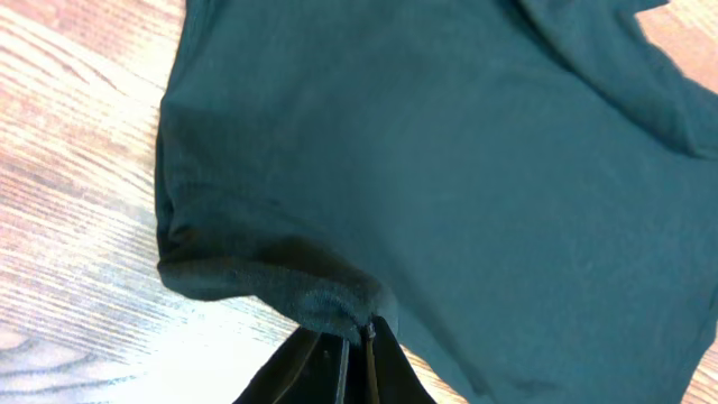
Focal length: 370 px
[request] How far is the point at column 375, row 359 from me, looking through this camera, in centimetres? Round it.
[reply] About 7 cm
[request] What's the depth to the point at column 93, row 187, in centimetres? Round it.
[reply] About 21 cm
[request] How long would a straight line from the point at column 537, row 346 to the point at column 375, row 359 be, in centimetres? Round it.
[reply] About 32 cm
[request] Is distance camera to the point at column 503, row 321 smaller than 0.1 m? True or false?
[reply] False
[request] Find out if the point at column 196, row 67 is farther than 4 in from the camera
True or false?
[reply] True
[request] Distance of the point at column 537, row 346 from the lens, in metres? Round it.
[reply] About 0.32 m
